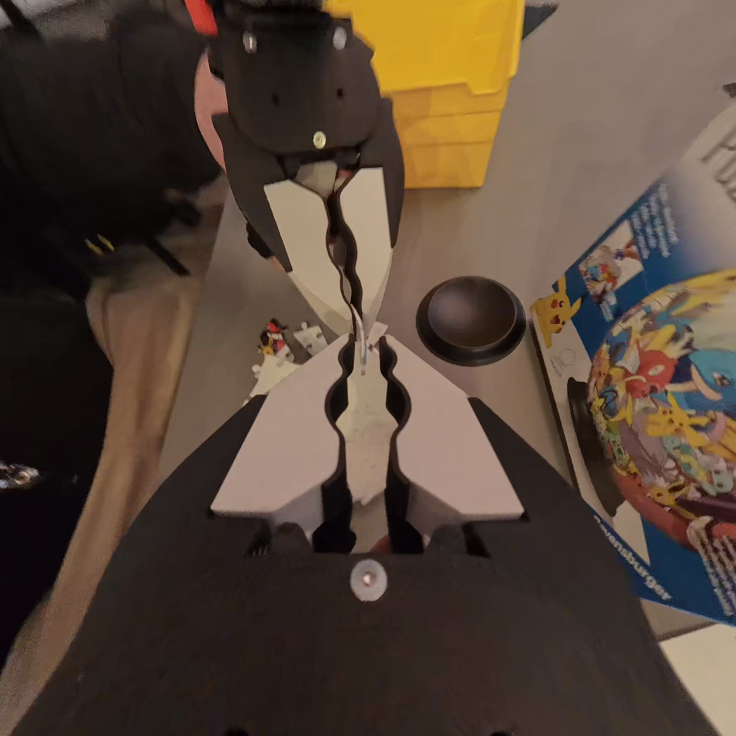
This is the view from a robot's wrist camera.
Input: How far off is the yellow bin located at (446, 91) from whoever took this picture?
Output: About 25.3 centimetres
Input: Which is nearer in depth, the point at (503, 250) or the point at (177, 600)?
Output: The point at (177, 600)
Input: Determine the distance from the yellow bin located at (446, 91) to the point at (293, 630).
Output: About 34.5 centimetres
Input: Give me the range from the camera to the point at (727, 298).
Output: About 12.4 centimetres
